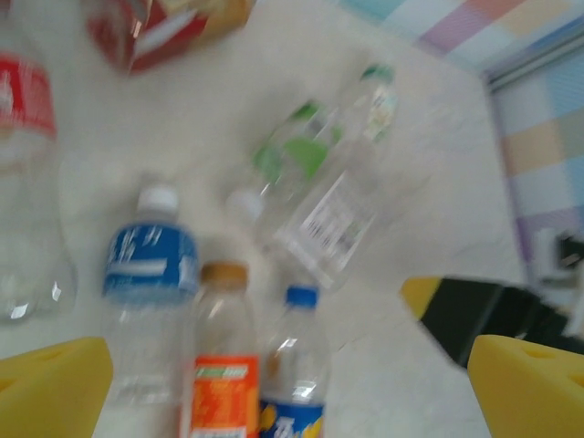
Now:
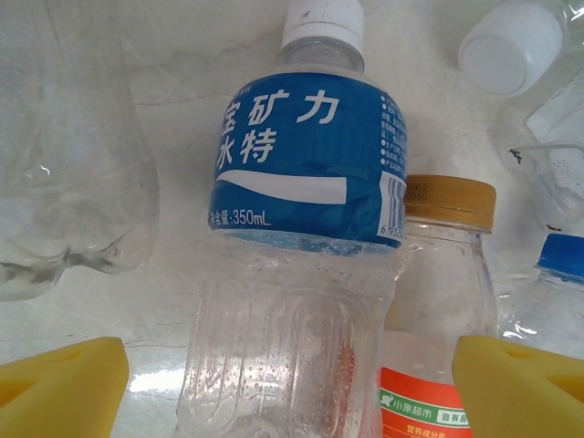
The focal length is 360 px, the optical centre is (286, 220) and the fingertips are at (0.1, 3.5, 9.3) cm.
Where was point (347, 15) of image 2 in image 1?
[165, 199]
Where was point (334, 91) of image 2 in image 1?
[157, 231]
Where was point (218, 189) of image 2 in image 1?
[108, 275]
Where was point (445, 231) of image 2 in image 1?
[225, 288]
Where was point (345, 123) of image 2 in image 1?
[163, 243]
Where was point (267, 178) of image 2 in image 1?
[131, 267]
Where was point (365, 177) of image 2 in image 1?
[173, 262]
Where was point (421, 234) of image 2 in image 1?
[213, 291]
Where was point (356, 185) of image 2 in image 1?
[169, 266]
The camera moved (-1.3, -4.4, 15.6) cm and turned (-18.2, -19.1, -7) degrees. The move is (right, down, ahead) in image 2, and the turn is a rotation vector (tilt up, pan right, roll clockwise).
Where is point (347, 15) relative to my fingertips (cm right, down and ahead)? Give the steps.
Same point in image 1: (165, 199)
Lens distortion: small
Without the rotation = (165, 199) rotated by (18.2, 19.1, 7) degrees = (296, 74)
Parallax in y = 74 − 15 = 59 px
Pixels from centre = 74 − 220 = -146 px
Depth = (focal length × move down − pixels from centre × move ahead) / parallax = (360 × (-4.4) − (-146) × 15.6) / 59 = (-1584 − (-2277.6)) / 59 = 693.6 / 59 = 11.8 cm
Right of the camera = (x − centre x) × depth / focal length = (347 − 286) × 11.8 / 360 = 2.0 cm
Down from the camera = (y − centre y) × depth / focal length = (15 − 220) × 11.8 / 360 = -6.7 cm
From the fingertips = (right, down, depth) − fingertips = (2.0, -6.7, 11.8) − (0.1, 3.5, 9.3) = (1.9, -10.2, 2.5) cm
Between the fingers? no
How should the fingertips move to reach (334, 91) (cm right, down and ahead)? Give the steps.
Same point in image 1: (157, 231)
Lens distortion: too large to triangulate
Estimated depth ≈ 9.9 cm
Right of the camera = (x − centre x) × depth / focal length = (334 − 286) × 9.9 / 360 = 1.3 cm
Down from the camera = (y − centre y) × depth / focal length = (91 − 220) × 9.9 / 360 = -3.5 cm
From the fingertips = (right, down, depth) − fingertips = (1.3, -3.5, 9.9) − (0.1, 3.5, 9.3) = (1.2, -7.0, 0.6) cm
Between the fingers? no
